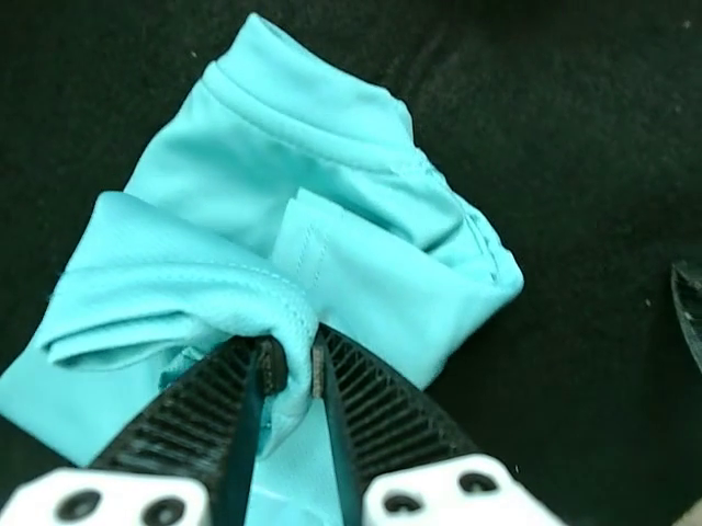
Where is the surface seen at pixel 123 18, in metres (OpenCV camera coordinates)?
(-0.077, -0.085, 0.178)

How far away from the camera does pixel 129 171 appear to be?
0.614ft

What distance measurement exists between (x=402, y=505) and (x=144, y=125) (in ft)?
0.53

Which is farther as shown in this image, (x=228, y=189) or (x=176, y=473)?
(x=228, y=189)

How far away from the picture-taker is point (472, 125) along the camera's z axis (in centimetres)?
17.2

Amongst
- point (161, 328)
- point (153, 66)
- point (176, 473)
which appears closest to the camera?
point (176, 473)

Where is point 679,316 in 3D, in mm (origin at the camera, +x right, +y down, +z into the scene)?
(122, 21, 179)

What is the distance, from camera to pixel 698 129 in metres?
0.17

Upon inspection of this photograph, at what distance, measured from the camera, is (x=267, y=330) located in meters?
0.13

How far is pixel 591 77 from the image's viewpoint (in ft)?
0.56

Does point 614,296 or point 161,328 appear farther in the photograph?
point 614,296

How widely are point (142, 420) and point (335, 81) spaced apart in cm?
11.1

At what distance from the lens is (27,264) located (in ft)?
0.65

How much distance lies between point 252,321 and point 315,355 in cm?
1.8

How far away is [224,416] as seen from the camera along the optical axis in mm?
95

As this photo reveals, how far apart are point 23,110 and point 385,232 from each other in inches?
5.70

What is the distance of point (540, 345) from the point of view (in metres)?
0.19

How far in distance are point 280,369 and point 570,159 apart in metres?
0.12

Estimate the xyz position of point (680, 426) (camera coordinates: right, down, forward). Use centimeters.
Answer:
(13.0, 6.5, 18.9)

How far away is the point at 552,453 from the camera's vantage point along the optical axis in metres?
0.19

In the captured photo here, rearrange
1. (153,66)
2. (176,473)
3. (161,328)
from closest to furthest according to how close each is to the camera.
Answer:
(176,473), (161,328), (153,66)

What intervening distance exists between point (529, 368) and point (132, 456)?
15.1cm
